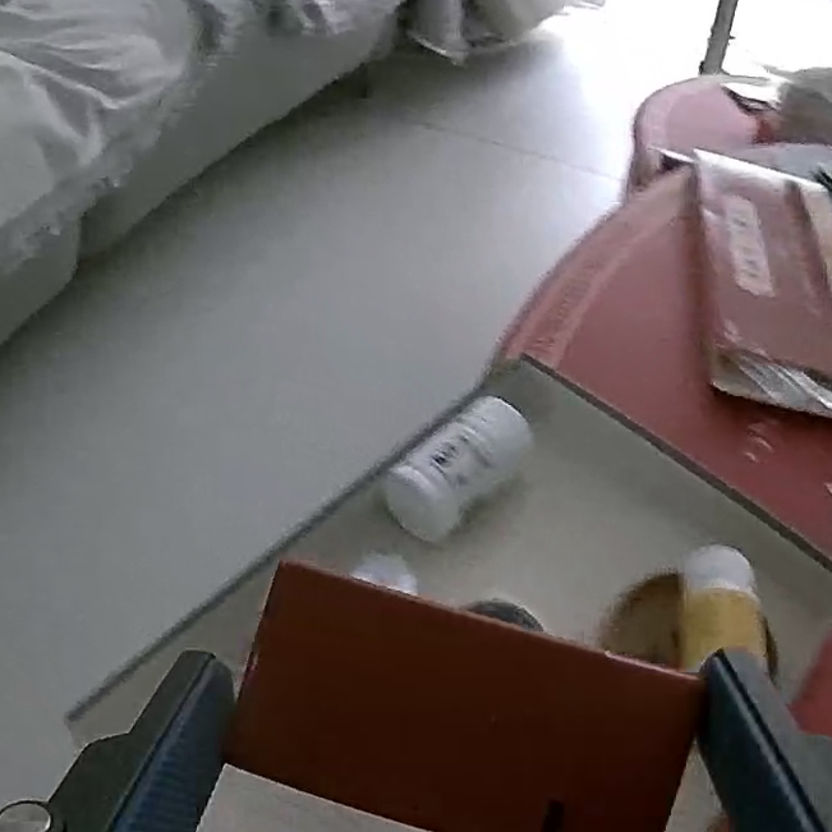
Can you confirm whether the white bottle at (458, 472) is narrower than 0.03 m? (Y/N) N.
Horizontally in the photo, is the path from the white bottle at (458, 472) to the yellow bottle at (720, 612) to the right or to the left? Right.
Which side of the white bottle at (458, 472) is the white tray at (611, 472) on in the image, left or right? Right.
